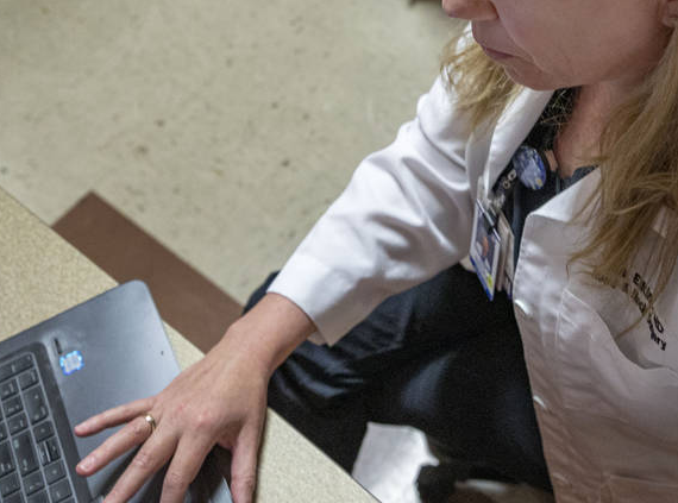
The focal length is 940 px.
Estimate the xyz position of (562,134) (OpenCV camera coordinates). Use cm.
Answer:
(21, -11, 89)

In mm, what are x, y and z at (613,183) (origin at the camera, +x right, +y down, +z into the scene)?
(204, -52, 723)

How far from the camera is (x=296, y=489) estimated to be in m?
0.78

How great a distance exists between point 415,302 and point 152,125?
3.46 feet

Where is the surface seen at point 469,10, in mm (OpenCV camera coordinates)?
(96, -180, 698)

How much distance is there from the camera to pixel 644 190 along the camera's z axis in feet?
2.32

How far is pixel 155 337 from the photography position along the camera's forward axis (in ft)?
2.80

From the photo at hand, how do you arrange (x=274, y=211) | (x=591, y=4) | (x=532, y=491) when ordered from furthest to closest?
(x=274, y=211) → (x=532, y=491) → (x=591, y=4)

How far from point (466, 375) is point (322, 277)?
25 cm

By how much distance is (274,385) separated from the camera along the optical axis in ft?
3.80

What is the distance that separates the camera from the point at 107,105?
2.05 meters

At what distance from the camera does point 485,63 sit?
89 centimetres

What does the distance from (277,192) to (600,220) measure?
1.17 m

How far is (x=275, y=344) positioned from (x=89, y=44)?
4.82 feet

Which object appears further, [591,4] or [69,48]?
[69,48]

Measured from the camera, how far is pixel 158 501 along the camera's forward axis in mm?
765

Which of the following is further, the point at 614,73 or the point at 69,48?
the point at 69,48

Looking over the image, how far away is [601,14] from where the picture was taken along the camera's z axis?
637 millimetres

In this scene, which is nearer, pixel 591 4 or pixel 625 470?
pixel 591 4

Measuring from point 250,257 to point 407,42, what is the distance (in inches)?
24.3

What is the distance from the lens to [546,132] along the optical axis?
2.92ft

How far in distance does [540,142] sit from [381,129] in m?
1.06

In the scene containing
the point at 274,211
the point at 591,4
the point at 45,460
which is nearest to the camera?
the point at 591,4
